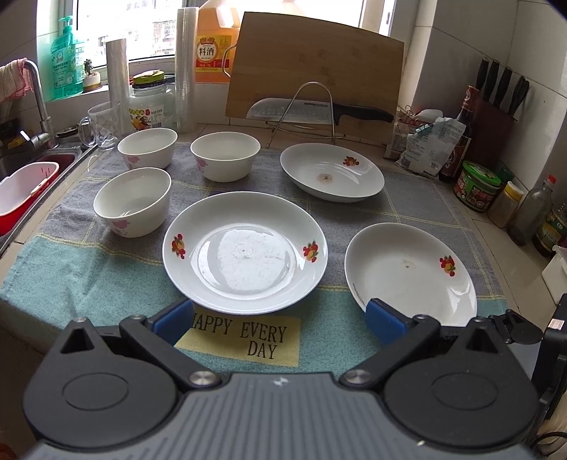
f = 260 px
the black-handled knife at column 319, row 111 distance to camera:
48 centimeters
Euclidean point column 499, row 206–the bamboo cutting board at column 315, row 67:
49 centimeters
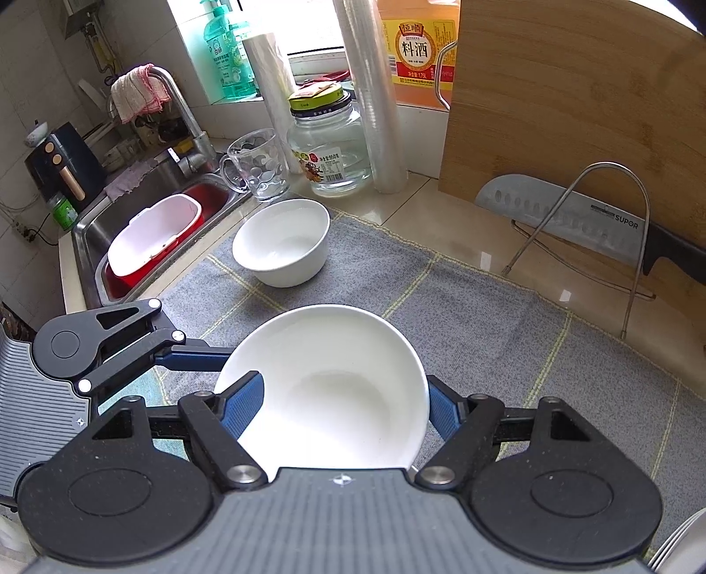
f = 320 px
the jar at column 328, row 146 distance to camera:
38 centimeters
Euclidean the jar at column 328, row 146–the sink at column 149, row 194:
75 centimeters
